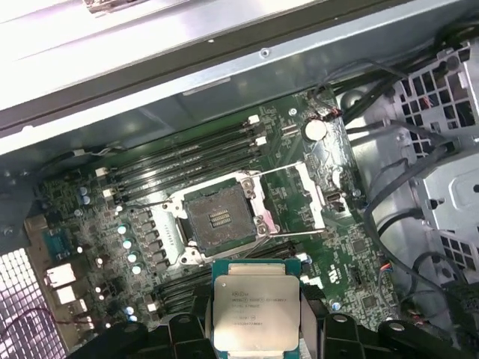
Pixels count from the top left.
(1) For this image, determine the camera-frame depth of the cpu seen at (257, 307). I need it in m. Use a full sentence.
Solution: The cpu seen at (257, 307) has a depth from the camera of 0.142 m.
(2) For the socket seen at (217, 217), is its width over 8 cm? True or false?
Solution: False.
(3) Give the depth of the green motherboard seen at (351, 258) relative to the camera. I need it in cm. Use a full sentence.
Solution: Relative to the camera, the green motherboard seen at (351, 258) sits at a depth of 29.7 cm.
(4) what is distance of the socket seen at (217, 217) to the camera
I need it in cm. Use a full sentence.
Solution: Seen from the camera, the socket seen at (217, 217) lies at a depth of 28.9 cm.
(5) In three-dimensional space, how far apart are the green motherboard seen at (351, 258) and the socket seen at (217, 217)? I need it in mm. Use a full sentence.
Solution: distance from the green motherboard seen at (351, 258) to the socket seen at (217, 217) is roughly 141 mm
